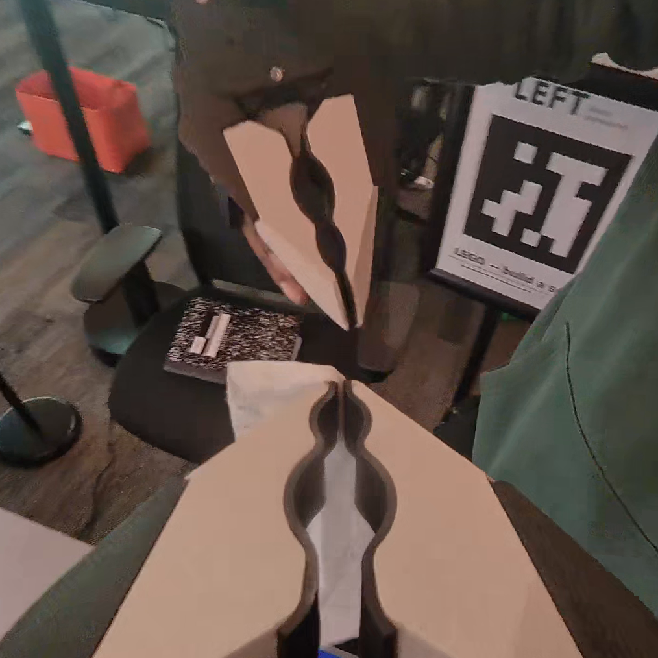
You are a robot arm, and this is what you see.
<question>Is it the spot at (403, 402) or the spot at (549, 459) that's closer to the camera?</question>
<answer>The spot at (549, 459), it seems.</answer>
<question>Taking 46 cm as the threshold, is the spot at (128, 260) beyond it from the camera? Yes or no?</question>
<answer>yes</answer>
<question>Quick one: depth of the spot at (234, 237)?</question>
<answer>It's about 120.0 cm away.</answer>
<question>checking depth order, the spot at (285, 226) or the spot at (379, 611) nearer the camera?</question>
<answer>It looks like the spot at (379, 611) is nearer.</answer>
